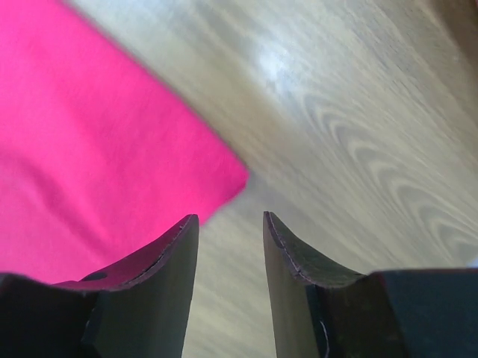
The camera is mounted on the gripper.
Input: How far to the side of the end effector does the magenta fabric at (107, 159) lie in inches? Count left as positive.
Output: 3.1
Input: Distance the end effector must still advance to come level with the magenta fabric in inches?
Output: 2.0
